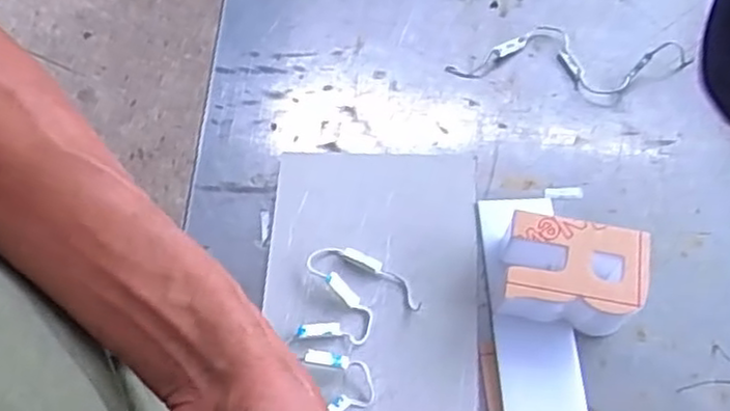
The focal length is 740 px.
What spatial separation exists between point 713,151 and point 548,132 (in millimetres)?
116

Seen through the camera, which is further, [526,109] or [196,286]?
[526,109]

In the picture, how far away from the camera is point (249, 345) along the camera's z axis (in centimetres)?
30.2

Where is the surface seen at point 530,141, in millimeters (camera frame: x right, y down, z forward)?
(119, -46, 528)

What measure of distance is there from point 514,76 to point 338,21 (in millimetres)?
145

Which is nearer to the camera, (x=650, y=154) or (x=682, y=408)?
(x=682, y=408)

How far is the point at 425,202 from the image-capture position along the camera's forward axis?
1.657ft

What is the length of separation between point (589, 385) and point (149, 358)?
0.887 ft

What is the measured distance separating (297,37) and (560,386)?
32.2 centimetres

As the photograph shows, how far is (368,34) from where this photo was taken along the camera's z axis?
1.861 feet

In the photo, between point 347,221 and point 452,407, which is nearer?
point 452,407

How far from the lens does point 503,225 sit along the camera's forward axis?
49.1 cm

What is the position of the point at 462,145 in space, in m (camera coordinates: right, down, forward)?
(0.070, -0.043, 0.527)

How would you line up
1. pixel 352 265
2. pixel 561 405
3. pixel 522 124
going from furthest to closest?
1. pixel 522 124
2. pixel 352 265
3. pixel 561 405

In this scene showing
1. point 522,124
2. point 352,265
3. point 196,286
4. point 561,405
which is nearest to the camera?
point 196,286

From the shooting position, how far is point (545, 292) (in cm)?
42.9

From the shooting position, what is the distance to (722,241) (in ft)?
1.60

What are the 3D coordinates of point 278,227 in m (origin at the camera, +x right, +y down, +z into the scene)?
(-0.059, 0.015, 0.502)

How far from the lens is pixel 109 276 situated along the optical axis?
1.011 feet

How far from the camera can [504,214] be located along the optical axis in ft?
1.63

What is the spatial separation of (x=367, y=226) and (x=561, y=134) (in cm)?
15.7

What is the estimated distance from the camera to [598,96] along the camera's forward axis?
0.54 meters

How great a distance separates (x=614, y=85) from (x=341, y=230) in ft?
0.75
